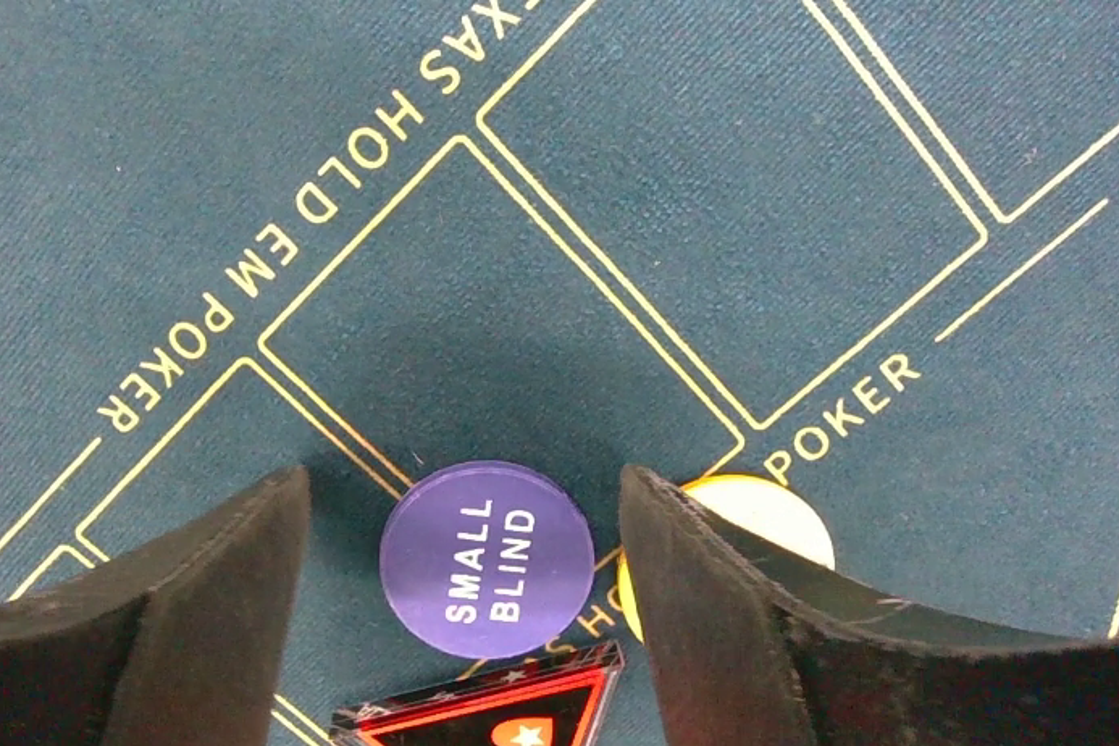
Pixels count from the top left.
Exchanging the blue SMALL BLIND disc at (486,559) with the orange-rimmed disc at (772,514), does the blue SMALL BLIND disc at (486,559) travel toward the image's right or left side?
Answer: right
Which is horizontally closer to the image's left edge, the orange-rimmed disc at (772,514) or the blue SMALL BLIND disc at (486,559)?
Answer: the blue SMALL BLIND disc
